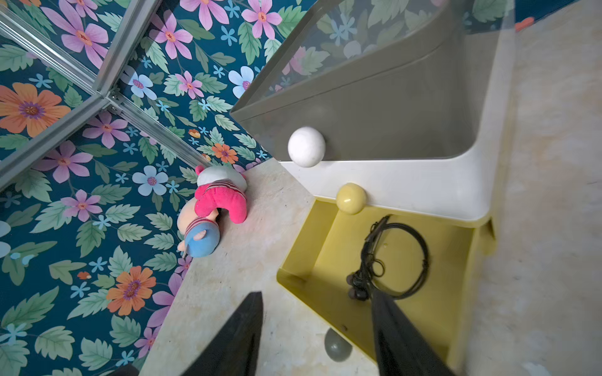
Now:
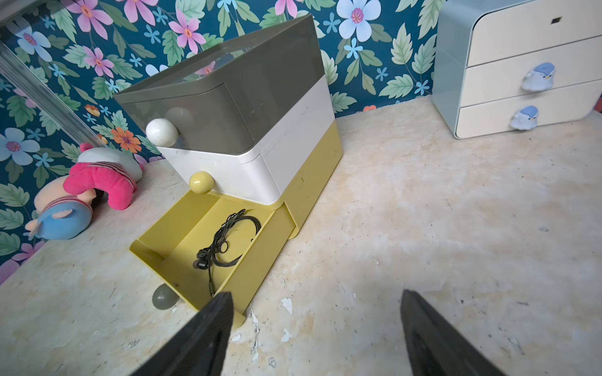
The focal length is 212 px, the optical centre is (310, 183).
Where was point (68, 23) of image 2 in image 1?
[159, 55]
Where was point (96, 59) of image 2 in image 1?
[187, 83]
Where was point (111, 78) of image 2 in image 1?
[202, 97]
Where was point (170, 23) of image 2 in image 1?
[243, 13]
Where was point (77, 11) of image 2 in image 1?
[163, 40]
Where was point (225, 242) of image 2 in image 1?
[375, 261]
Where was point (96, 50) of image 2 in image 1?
[185, 73]
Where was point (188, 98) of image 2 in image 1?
[362, 87]
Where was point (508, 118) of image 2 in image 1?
out of view
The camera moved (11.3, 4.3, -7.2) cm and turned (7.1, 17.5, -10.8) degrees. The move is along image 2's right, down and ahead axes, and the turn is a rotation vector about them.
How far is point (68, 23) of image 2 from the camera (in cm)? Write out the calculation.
In image 1: (159, 55)
Lens distortion: small, but non-square pixels can throw off triangulation
Depth by eye ≈ 47.9 cm
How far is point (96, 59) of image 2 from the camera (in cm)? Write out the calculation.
In image 1: (187, 83)
Lens distortion: small, but non-square pixels can throw off triangulation
Depth by eye ≈ 52.3 cm
